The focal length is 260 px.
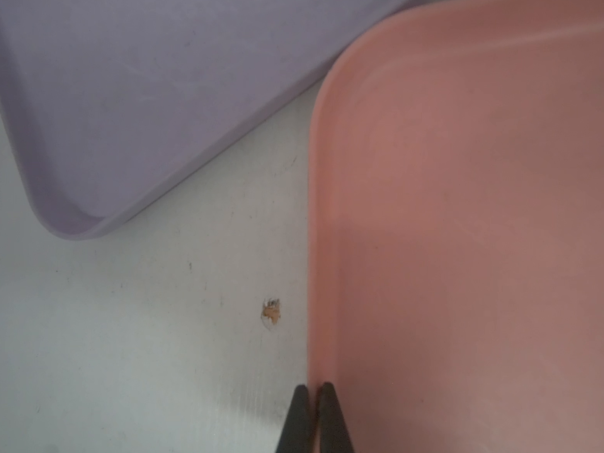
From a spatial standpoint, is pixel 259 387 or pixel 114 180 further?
pixel 114 180

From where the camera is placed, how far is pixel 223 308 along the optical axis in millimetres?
116

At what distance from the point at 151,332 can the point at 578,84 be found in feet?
0.62

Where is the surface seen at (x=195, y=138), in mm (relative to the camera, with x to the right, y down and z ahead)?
(-52, -40, 125)

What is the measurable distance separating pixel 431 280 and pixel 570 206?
1.84 inches

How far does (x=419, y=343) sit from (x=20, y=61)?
0.881 ft

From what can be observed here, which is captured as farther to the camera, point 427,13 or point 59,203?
point 59,203

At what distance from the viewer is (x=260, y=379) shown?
0.11m

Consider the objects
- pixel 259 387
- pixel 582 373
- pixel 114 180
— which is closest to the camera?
pixel 582 373

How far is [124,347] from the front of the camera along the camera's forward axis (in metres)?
0.13

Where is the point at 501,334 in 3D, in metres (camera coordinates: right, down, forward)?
(0.068, 0.035, 0.091)

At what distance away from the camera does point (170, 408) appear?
0.389 ft

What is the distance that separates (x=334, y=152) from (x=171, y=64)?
96mm

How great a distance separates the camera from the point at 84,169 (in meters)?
0.14

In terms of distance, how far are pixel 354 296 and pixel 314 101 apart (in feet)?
0.25

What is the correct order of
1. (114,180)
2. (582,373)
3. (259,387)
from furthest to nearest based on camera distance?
1. (114,180)
2. (259,387)
3. (582,373)

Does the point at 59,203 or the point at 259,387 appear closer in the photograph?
the point at 259,387

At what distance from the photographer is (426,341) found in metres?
0.10

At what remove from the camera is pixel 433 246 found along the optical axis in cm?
9.8

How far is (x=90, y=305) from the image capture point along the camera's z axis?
13.3cm

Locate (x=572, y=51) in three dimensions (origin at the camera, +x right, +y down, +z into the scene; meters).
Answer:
(0.087, -0.053, 0.089)

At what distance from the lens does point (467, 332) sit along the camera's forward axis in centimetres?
9.5

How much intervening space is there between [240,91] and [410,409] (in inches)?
5.69
